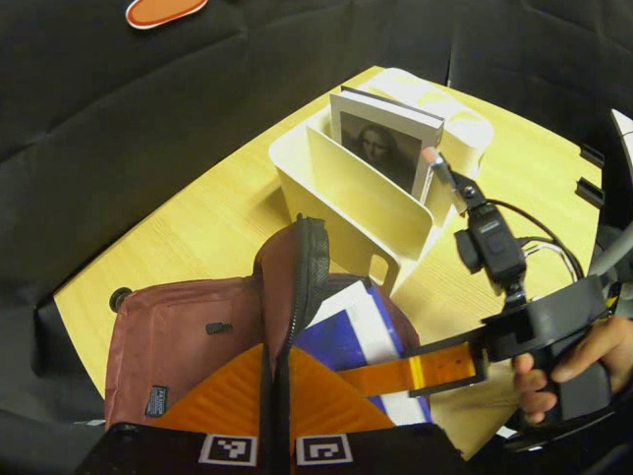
[request] whether pixel (23, 97) is farther from the viewer than pixel (243, 409)
True or false?
[reply] true
[request] Compute the depth of pixel (247, 391) in camera coordinates. A rough figure will do.
[reply] about 10 centimetres
[request] What's the camera depth reading for pixel (189, 141)? A rough figure will do.
[reply] about 52 centimetres
